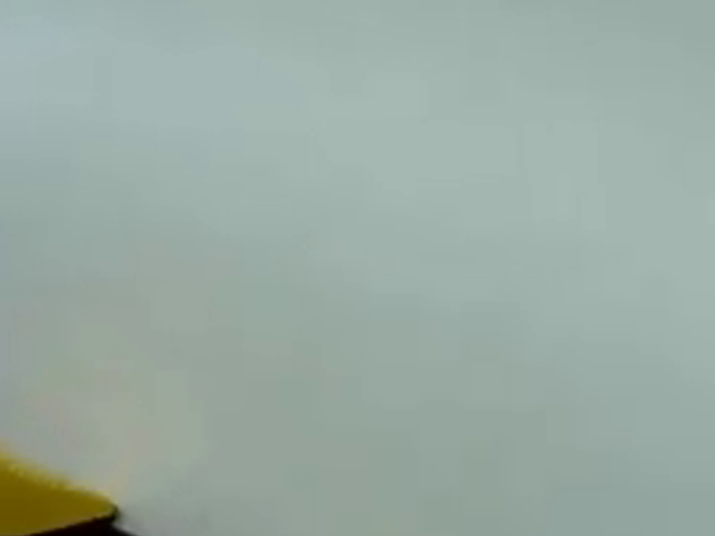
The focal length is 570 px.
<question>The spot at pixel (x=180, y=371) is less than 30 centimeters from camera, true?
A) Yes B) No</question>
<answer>A</answer>
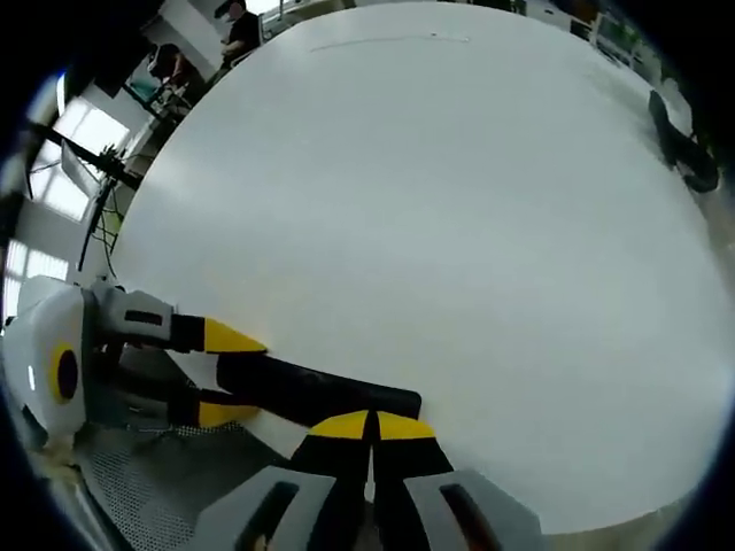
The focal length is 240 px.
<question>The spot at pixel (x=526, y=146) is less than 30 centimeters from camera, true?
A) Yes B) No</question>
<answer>A</answer>
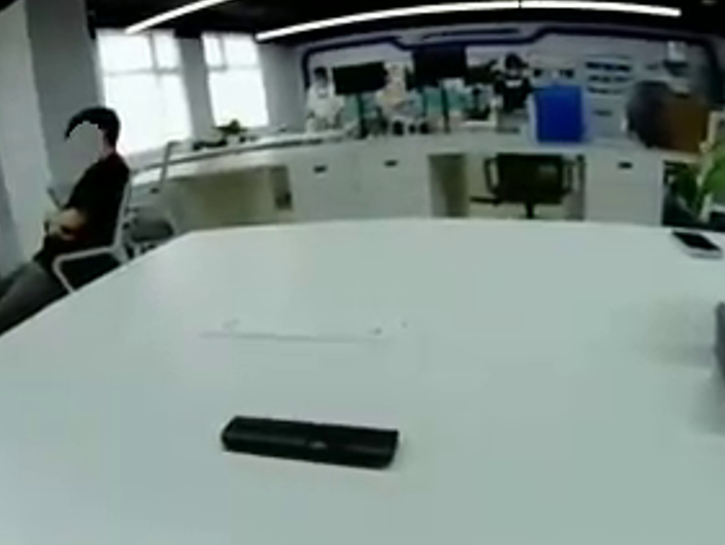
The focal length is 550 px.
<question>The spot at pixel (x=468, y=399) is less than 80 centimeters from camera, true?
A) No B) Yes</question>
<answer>B</answer>
